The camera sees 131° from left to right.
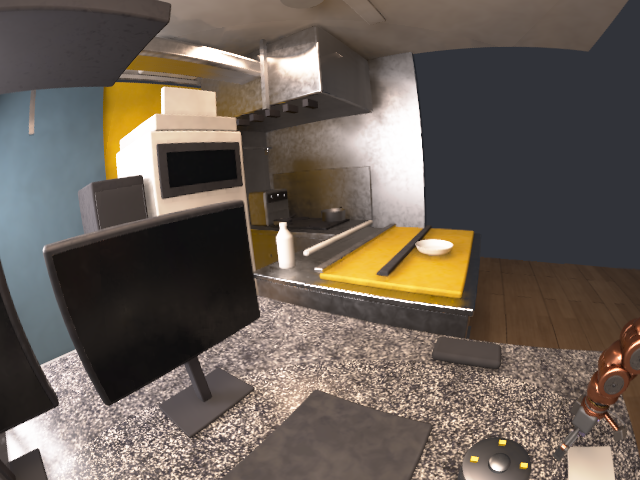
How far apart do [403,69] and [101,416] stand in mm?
3925

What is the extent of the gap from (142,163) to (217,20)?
1.416 metres

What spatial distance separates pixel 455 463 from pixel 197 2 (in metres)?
2.832

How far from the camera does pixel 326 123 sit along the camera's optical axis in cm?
367.4

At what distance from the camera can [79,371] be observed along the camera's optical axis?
0.731m

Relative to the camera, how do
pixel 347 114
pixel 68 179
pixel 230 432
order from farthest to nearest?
pixel 347 114 → pixel 68 179 → pixel 230 432

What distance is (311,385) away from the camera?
0.769 m

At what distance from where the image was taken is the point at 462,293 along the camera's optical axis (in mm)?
1193

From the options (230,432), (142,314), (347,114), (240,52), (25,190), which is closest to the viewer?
(142,314)

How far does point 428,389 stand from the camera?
0.690m

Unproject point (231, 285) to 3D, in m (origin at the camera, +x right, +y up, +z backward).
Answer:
(-0.245, -0.126, -0.744)

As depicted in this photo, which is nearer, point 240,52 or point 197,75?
point 197,75

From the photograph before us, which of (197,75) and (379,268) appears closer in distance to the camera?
(379,268)

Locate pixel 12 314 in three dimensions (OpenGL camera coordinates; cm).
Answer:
(-64.9, -15.7, -31.8)

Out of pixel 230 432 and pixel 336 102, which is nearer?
pixel 230 432

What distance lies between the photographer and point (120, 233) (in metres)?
0.478

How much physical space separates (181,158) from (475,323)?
3.012 meters

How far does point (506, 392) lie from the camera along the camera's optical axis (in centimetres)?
59.7

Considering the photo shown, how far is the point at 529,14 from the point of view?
4.686ft

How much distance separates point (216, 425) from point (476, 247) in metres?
2.044

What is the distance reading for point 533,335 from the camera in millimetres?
2014

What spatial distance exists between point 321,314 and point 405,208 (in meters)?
2.528

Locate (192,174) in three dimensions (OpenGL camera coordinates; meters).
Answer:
(-0.962, 0.494, -1.931)
